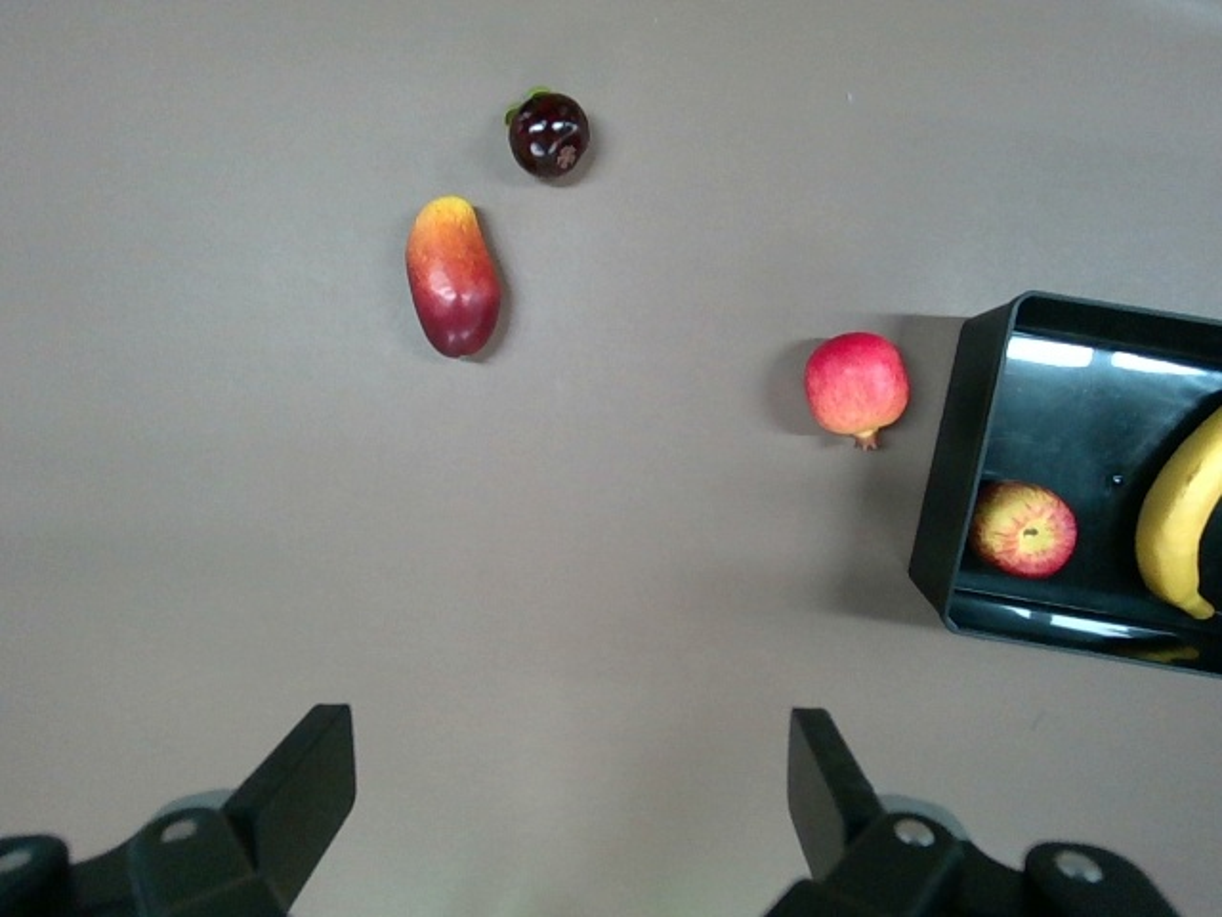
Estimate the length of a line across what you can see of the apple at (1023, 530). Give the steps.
Real span ≈ 6.8 cm
Opposite edges: (1013, 573), (1036, 484)
Span in pixels = √((1036 − 1013)² + (573 − 484)²) = 92 px
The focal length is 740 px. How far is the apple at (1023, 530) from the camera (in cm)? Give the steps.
Distance from the camera = focal length × real span / span in pixels = 740 × 6.8 / 92 = 54.7 cm
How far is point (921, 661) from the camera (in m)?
0.63
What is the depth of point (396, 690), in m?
0.65
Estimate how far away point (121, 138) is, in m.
0.60
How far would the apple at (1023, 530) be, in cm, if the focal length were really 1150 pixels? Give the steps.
Distance from the camera = focal length × real span / span in pixels = 1150 × 6.8 / 92 = 85.0 cm
